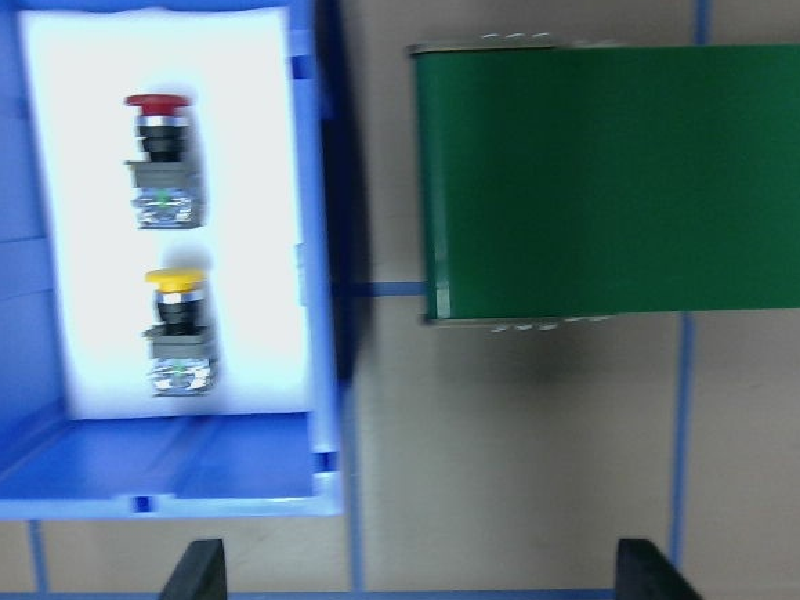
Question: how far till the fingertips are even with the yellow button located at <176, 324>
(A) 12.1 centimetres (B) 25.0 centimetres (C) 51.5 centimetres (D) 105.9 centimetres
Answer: B

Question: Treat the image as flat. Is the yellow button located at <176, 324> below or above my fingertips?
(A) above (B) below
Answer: A

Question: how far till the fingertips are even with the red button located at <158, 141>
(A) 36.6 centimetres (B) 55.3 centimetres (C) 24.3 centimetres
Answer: C

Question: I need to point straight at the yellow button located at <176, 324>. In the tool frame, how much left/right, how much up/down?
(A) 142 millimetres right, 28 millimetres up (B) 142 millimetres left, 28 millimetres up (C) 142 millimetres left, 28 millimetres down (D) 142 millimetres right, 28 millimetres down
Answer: B

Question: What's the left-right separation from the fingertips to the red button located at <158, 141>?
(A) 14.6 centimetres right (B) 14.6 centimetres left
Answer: B

